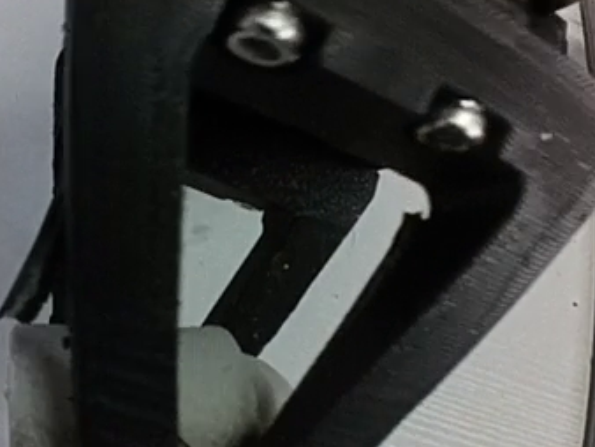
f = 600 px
Q1. What depth does the camera see the spot at (571, 331) at?
A1. 12.0 inches

Q2. What distance is the spot at (500, 442) from the camera at?
A2. 10.3 inches

Q3. is the spot at (90, 275) more distant from the lens than the spot at (58, 18)
(Y/N)
A3. N

Q4. Does the spot at (338, 261) appear deeper in the image than the spot at (419, 32)? (Y/N)
A4. Y

Q5. For this image, determine the depth of the spot at (208, 416).
A5. 2.9 inches

Q6. dist the spot at (58, 18) to the spot at (571, 331)?
A6. 13.9 inches

Q7. How far does the spot at (338, 261) sit from the spot at (208, 416)?
A7. 8.8 inches

